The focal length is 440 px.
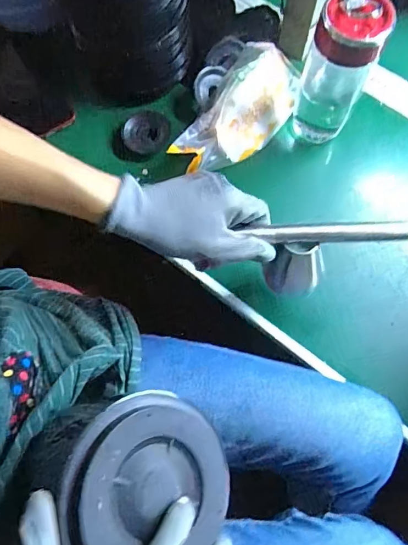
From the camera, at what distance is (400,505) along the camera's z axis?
2.046 feet

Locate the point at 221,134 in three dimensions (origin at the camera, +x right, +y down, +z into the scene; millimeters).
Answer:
(20, -159, 504)

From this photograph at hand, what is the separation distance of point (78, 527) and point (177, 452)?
0.257ft

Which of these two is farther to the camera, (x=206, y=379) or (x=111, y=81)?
(x=111, y=81)

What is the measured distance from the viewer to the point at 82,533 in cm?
26.4

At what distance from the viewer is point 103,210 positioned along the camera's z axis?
1.158ft

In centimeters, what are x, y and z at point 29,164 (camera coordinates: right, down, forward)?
(-13.1, -8.1, 32.7)

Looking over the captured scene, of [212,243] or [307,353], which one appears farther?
[307,353]

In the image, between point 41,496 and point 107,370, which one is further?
point 107,370

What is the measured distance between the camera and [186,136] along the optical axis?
508 millimetres

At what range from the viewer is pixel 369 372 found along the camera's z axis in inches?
19.15

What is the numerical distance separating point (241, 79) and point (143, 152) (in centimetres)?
15.0

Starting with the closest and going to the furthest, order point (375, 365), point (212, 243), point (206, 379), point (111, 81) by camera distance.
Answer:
point (212, 243)
point (206, 379)
point (375, 365)
point (111, 81)

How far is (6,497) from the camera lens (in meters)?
0.344

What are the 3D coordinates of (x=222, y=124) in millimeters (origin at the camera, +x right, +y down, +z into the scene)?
(21, -171, 504)

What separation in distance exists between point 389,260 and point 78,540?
0.420m

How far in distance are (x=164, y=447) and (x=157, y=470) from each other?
0.049 ft

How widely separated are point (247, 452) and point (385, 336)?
0.666 feet

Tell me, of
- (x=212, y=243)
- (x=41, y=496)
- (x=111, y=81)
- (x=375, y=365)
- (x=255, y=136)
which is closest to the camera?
(x=41, y=496)

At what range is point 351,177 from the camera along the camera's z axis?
1.977 ft

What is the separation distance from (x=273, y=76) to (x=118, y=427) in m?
0.451

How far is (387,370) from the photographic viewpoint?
48.4 centimetres

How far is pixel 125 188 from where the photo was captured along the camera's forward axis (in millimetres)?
365
